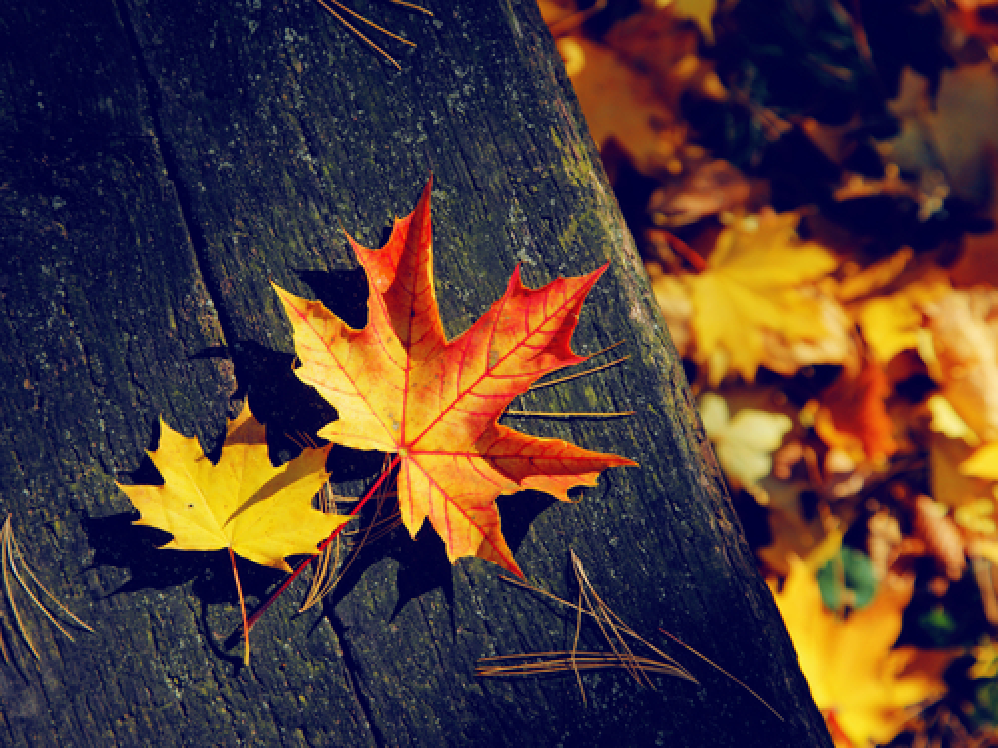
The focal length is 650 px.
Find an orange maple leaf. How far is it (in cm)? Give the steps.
Location: (446, 389)
Opposite edges: (350, 242), (517, 573)
Size in the image = sqrt((517 - 350)^2 + (573 - 242)^2) = 371 px
Physical size ≈ 10.4 cm
Distance = focal length * physical size / size in the image = 650 * 10.4 / 371 = 18.2 cm
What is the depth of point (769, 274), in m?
0.274
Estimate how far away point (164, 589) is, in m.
0.191
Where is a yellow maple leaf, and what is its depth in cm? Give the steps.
Location: (236, 499)
Opposite edges: (118, 483), (346, 521)
Size in the image = sqrt((346 - 118)^2 + (521 - 483)^2) = 231 px
Physical size ≈ 6.6 cm
Distance = focal length * physical size / size in the image = 650 * 6.6 / 231 = 18.6 cm
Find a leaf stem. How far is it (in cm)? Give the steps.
Location: (322, 547)
Opposite edges: (244, 635), (398, 455)
Size in the image = sqrt((398 - 244)^2 + (635 - 455)^2) = 237 px
Physical size ≈ 7.0 cm
Distance = focal length * physical size / size in the image = 650 * 7.0 / 237 = 19.2 cm
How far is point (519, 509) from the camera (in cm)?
19.9
